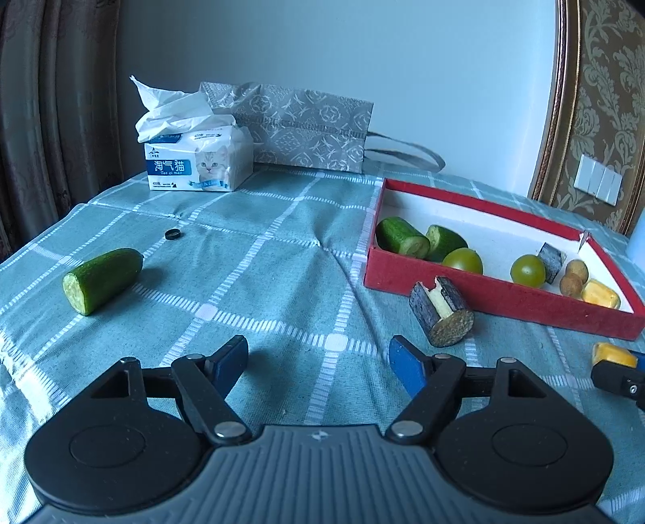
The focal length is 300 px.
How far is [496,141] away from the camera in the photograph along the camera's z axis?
2.030 ft

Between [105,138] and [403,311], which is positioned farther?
[105,138]

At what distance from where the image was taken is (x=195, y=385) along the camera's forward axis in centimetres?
7.8

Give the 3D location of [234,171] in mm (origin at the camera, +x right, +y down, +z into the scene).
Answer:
(-108, -122, 356)

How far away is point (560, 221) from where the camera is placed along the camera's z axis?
1.471ft

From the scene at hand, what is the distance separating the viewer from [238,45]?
621mm

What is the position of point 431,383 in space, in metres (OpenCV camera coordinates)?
(0.034, 0.035, 0.082)

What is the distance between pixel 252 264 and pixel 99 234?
0.614 ft

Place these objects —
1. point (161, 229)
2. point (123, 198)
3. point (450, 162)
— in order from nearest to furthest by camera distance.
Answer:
point (161, 229), point (123, 198), point (450, 162)

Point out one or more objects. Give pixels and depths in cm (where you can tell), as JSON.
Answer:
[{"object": "tissue pack", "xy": [198, 161], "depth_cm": 33.6}, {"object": "small black ring", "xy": [172, 234]}, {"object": "grey patterned bag", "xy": [298, 125], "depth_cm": 43.7}]

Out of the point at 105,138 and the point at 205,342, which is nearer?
the point at 205,342

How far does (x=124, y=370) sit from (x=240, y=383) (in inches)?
3.05

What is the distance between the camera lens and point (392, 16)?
516 millimetres

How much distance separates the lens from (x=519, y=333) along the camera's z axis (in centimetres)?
19.3

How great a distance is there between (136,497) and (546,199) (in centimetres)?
82.4

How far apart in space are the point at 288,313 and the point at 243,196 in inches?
8.40

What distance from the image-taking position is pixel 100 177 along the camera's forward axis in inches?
29.22

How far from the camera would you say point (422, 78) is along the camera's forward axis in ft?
1.93
